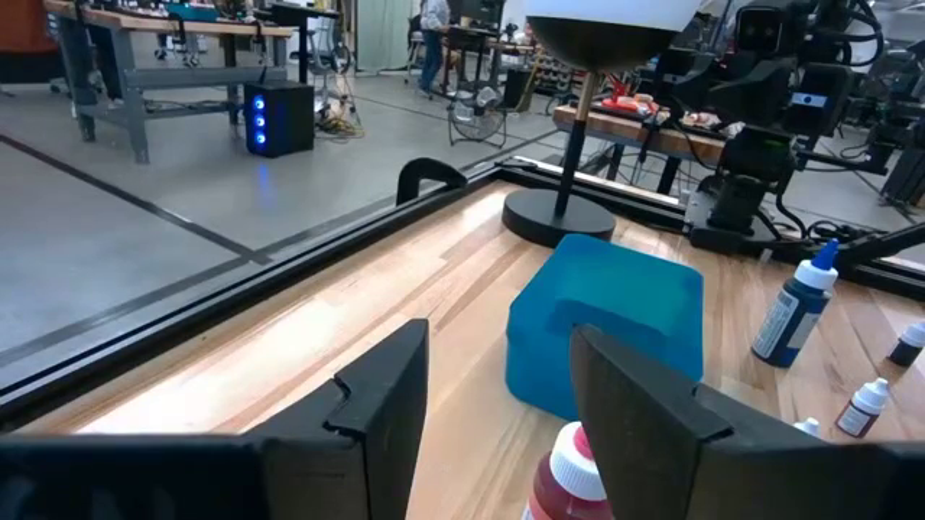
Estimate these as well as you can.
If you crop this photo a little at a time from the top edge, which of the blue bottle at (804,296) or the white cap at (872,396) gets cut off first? the blue bottle
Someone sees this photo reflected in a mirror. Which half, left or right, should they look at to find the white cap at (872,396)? left
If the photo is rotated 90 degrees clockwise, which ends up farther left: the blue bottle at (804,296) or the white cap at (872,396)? the white cap
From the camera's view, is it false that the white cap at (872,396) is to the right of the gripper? no
